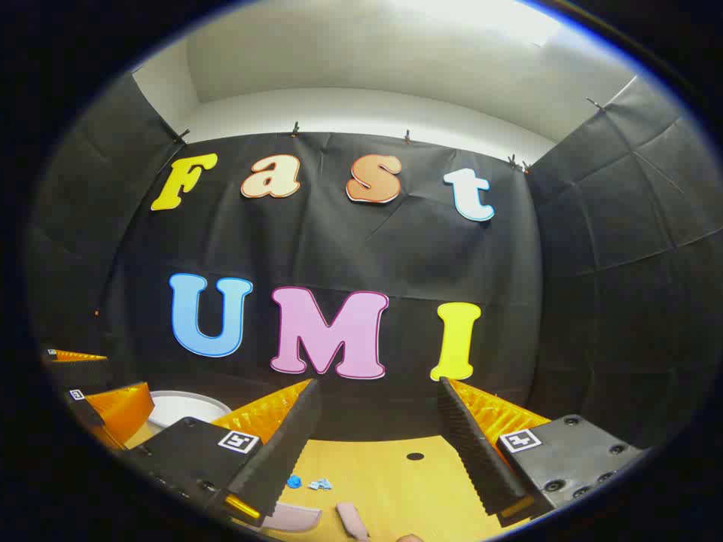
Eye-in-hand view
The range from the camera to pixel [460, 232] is 77 cm.
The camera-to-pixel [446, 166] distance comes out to 91 cm.
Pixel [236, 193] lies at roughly 70 cm from the camera.
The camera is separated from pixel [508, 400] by 61 cm.
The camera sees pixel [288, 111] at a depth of 96 cm.
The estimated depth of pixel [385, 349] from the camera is 60 cm.
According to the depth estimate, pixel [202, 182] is 69 cm from the camera.
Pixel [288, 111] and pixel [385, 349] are 134 cm apart.
